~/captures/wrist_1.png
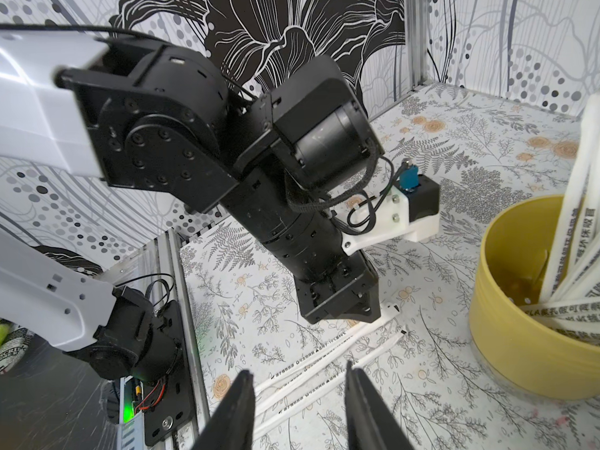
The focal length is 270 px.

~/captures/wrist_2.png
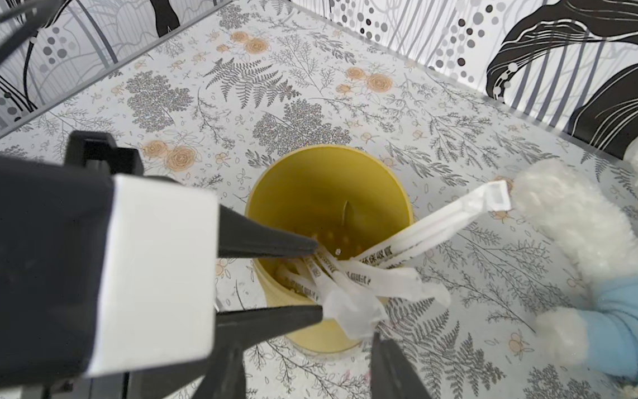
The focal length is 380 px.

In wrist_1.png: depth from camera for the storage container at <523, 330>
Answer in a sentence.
Along the camera's viewing axis, the storage container at <523, 330> is 6.9 inches out.
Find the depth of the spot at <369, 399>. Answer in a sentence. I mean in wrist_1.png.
The distance from the camera to the spot at <369, 399> is 3.0 inches.
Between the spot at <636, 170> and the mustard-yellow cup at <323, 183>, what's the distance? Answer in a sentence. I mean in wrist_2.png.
The distance of the spot at <636, 170> from the mustard-yellow cup at <323, 183> is about 12.4 inches.
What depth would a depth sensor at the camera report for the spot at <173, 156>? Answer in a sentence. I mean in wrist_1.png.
From where the picture was taken, the spot at <173, 156> is about 5.9 inches away.
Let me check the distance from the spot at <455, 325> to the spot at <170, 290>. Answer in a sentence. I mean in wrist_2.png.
As the crow flies, the spot at <455, 325> to the spot at <170, 290> is 14.2 inches.
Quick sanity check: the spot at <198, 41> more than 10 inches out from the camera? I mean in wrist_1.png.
yes
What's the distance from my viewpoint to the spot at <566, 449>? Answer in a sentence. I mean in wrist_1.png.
Seen from the camera, the spot at <566, 449> lies at a depth of 9.1 inches.
